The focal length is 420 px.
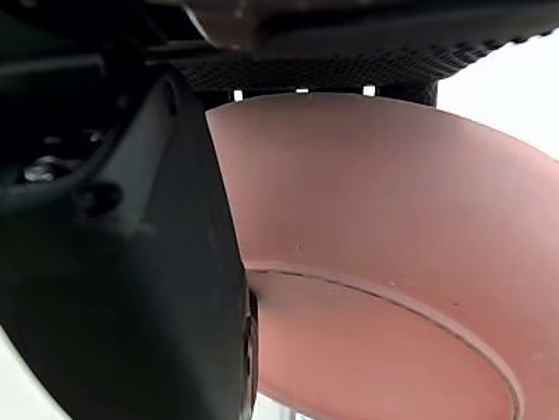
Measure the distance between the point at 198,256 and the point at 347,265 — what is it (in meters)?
0.036

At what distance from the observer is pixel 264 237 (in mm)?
91

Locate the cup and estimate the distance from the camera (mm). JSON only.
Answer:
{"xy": [434, 278], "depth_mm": 84}

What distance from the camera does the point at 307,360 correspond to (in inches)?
5.80

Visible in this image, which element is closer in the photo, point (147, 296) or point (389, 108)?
point (147, 296)

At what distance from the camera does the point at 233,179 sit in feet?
0.312

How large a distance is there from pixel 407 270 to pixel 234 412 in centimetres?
4.2

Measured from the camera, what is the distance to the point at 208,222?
6.4 cm

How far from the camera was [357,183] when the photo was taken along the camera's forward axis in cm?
8.8

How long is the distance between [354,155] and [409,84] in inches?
1.02

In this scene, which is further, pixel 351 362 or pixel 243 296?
pixel 351 362

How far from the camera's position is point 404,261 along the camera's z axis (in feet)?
0.276

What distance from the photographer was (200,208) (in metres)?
0.061

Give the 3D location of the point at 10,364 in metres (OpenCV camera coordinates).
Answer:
(-0.364, 0.210, 0.601)

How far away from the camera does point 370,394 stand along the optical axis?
0.151 meters

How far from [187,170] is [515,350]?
78mm

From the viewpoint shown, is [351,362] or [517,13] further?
[351,362]

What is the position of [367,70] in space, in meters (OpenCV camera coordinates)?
(0.017, -0.027, 0.081)
